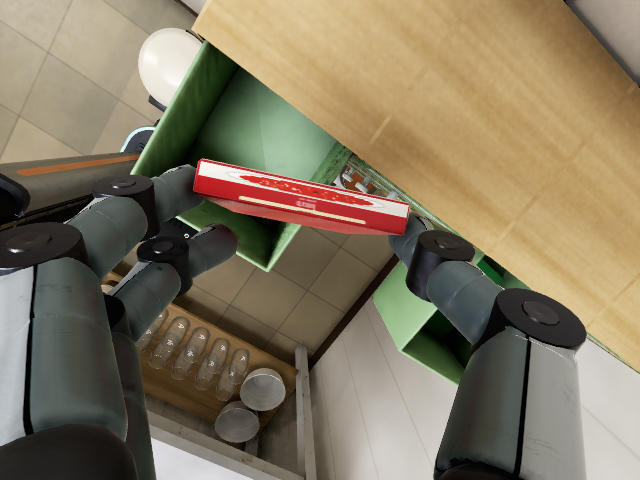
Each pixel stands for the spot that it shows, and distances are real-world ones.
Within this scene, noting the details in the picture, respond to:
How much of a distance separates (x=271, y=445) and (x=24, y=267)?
2.007 metres

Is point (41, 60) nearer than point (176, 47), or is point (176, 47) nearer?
point (176, 47)

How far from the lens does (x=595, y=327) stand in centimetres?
28.1

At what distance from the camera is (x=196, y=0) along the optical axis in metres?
1.037

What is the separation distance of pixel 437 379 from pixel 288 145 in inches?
39.15

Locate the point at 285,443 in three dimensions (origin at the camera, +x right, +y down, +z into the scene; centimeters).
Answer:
(-17.3, 102.0, 161.8)

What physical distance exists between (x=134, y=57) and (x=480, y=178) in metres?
1.629

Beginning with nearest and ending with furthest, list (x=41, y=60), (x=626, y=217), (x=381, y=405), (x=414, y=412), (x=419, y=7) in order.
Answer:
(x=419, y=7) → (x=626, y=217) → (x=414, y=412) → (x=381, y=405) → (x=41, y=60)

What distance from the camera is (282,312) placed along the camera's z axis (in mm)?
1804

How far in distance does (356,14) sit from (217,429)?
6.158 ft

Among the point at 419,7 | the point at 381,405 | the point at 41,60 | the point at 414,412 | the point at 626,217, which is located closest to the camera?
the point at 419,7

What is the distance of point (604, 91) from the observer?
220 millimetres

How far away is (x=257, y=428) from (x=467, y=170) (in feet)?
5.874

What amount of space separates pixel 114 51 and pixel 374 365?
1.717 meters

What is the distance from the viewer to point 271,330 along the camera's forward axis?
1.833 m

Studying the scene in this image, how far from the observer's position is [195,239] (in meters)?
0.117

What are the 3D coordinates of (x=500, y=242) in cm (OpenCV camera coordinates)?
(13.9, 0.2, 24.8)

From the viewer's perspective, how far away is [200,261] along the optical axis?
11.5cm

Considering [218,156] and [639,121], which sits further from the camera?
[218,156]

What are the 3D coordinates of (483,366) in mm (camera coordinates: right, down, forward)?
(34, 27, 68)

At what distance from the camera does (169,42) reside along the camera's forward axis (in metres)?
1.043

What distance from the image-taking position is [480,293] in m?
0.088

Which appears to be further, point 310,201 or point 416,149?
point 416,149
